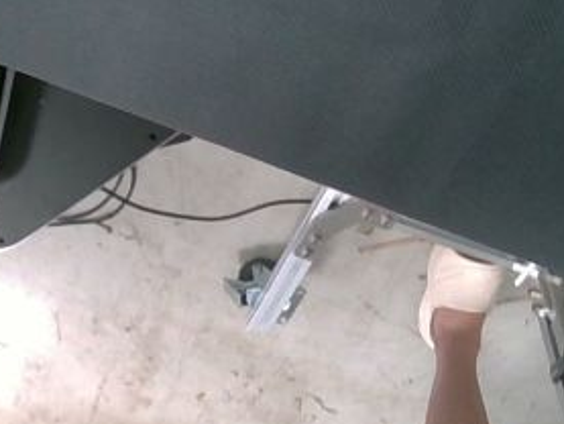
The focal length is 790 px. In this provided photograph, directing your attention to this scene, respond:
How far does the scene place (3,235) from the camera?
0.986 meters

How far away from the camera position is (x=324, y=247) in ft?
4.528

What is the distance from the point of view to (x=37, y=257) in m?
1.419

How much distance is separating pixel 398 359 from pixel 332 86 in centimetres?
137.8

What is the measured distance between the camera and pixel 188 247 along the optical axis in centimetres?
139.4

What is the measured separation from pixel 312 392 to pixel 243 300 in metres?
0.292

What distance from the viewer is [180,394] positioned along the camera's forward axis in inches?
64.15

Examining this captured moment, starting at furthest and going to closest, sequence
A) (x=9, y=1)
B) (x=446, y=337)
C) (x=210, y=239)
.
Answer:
1. (x=210, y=239)
2. (x=446, y=337)
3. (x=9, y=1)

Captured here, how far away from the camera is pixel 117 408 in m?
1.668

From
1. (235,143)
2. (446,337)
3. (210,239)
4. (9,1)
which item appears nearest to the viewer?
(9,1)

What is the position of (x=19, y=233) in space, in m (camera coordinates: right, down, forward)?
(-0.337, 0.026, 0.983)

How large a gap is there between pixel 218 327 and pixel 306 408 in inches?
11.35

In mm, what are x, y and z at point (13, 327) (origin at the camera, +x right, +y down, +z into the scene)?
(-545, 231, 1531)

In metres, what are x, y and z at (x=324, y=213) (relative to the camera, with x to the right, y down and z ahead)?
(0.065, 0.004, 1.293)

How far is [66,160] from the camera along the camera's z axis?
0.913 m

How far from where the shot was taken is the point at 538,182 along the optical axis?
0.763 feet

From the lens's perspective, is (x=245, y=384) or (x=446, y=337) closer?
(x=446, y=337)

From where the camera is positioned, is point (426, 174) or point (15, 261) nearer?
point (426, 174)

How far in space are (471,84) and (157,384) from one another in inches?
58.50

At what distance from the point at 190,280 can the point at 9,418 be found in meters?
0.642

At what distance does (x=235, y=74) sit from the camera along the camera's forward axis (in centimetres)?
21.4

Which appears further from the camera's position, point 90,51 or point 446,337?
point 446,337

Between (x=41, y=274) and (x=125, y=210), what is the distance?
0.238m
